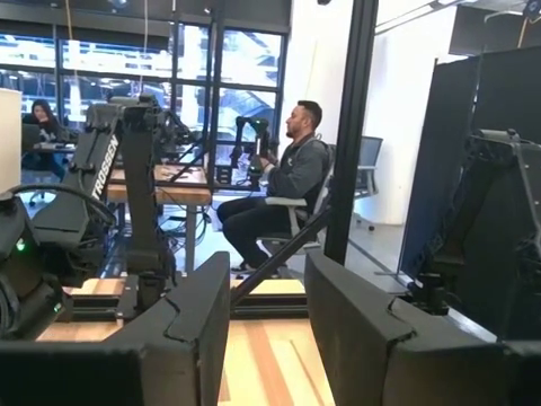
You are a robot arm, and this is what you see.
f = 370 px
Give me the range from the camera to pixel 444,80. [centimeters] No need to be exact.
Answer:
Pixel 444,80 sits about 272 centimeters away.
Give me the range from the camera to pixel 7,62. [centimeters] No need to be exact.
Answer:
Pixel 7,62 sits about 365 centimeters away.
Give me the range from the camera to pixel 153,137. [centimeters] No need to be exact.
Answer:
Pixel 153,137 sits about 54 centimeters away.
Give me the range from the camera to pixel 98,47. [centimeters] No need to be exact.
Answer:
Pixel 98,47 sits about 381 centimeters away.
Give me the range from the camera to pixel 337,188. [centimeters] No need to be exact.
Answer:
Pixel 337,188 sits about 71 centimeters away.
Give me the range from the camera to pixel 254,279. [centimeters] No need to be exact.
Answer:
Pixel 254,279 sits about 72 centimeters away.
